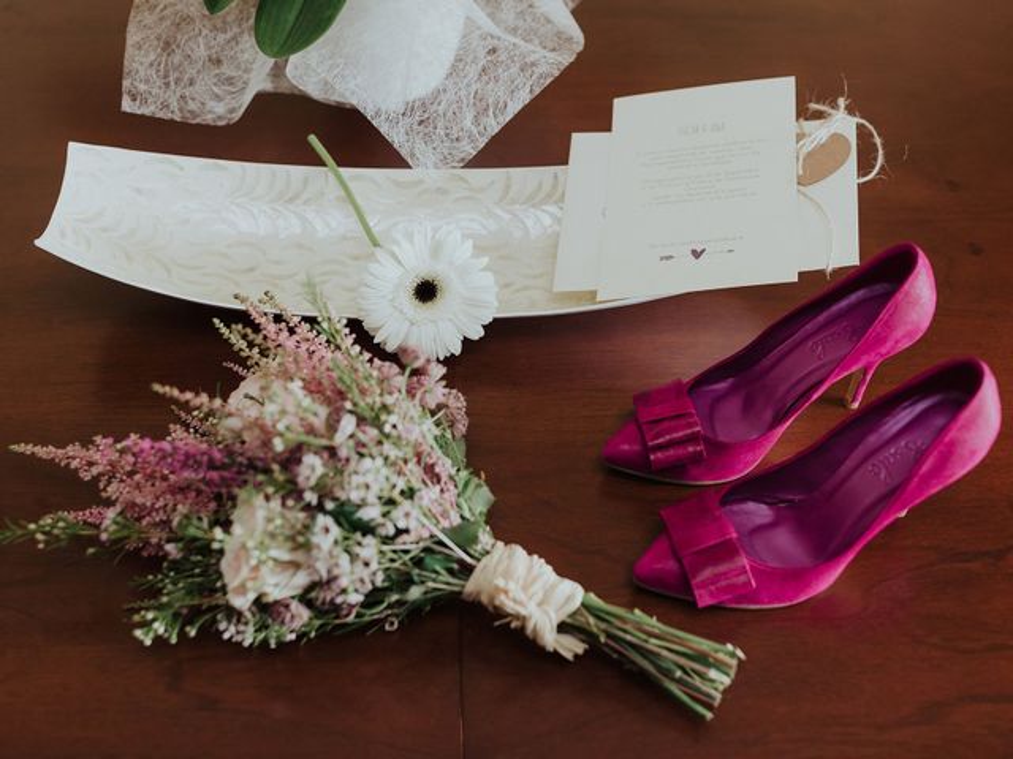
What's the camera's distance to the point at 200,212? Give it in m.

1.234 m

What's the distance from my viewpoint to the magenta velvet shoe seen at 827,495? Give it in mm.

1063 mm

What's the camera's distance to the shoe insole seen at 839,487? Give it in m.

1.059 m

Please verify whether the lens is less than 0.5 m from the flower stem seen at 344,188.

No

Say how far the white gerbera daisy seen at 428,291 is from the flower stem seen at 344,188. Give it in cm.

9.2 cm

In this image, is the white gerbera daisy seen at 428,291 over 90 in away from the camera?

No

